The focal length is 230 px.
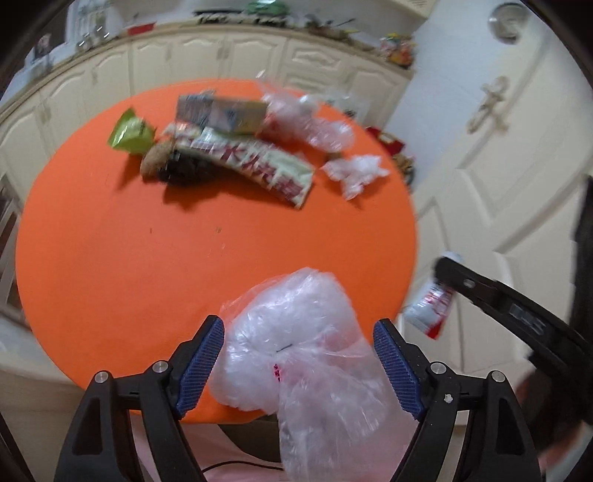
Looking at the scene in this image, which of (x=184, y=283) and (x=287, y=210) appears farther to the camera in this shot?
(x=287, y=210)

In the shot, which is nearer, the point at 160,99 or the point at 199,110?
the point at 199,110

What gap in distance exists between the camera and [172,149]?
208 millimetres

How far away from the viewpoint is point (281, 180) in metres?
0.238

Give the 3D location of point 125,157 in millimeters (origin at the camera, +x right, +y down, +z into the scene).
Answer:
(-229, -135, 228)

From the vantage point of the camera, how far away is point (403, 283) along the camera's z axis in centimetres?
22.8

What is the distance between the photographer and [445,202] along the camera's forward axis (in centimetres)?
61.4

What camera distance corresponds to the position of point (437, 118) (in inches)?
32.03

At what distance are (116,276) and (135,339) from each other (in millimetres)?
60

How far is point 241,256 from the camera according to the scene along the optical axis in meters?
0.201

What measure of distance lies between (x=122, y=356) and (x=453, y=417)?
0.665ft

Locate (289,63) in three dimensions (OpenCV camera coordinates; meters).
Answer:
(-0.054, -1.241, 1.115)

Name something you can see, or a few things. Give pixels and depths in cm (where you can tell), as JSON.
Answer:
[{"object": "round orange table", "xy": [129, 259], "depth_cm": 17.1}, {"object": "clear plastic bag", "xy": [296, 352]}]

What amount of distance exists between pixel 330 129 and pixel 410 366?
0.274 m

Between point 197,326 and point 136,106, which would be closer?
point 197,326

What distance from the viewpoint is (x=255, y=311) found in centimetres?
14.5

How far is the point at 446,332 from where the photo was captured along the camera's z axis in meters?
0.494

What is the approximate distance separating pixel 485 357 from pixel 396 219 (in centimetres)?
37.7
